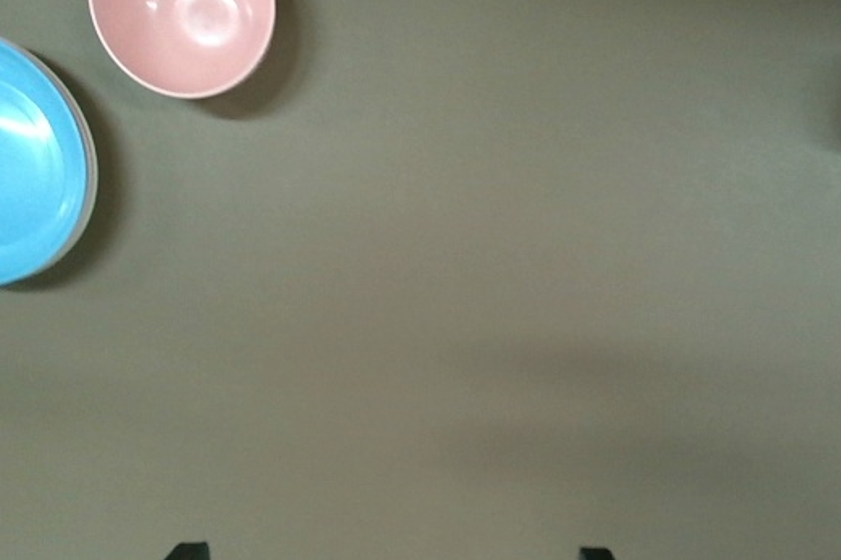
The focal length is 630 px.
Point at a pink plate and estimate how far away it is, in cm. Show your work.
Position in the image: (184, 13)
Endpoints: (94, 21), (273, 21)
Span in pixels = 273 - 94 = 179 px
Actual span ≈ 13.2 cm
Distance from the camera = focal length · actual span / span in pixels = 630 · 13.2 / 179 = 46.5 cm
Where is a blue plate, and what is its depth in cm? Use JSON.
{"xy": [8, 163], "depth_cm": 51.3}
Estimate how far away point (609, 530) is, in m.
0.61
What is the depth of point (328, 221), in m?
0.54
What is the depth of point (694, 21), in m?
0.52
